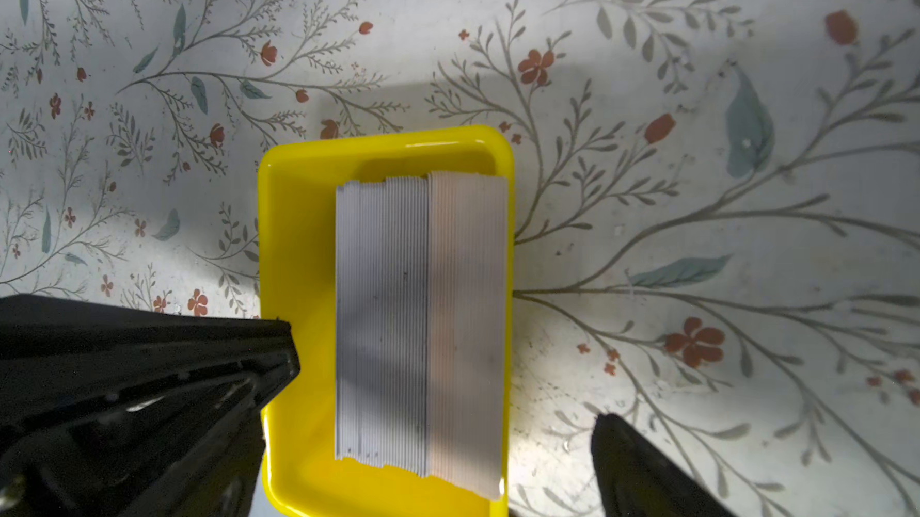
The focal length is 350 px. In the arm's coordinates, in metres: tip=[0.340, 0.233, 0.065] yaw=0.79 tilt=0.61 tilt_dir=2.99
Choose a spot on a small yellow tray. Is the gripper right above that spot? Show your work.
Small yellow tray: pixel (299, 232)
Where the gripper would land: (435, 420)
Gap right in the picture ≈ -0.062 m
Gap up in the picture ≈ 0.053 m
Picture right, in the arm's axes = (cos(yaw), sin(yaw)) = (cos(0.79), sin(0.79)) = (0.704, 0.710)
Picture up, in the arm's axes = (-sin(yaw), cos(yaw)) = (-0.710, 0.704)
Move = gap right × picture right + gap up × picture up = -0.062 × (0.704, 0.710) + 0.053 × (-0.710, 0.704) = (-0.081, -0.007) m
Goal = tip + move = (0.340, 0.233) + (-0.081, -0.007) = (0.259, 0.226) m
Distance to move = √((-0.081)² + (-0.007)²) = 0.081 m
Lined up (within 0.02 m)? 0.081 ≥ 0.02, so no
